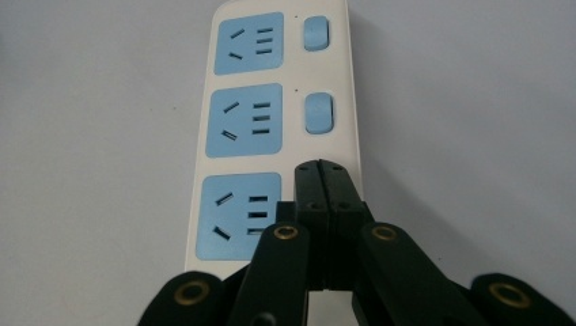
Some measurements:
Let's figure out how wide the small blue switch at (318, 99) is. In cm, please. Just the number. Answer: 1.1
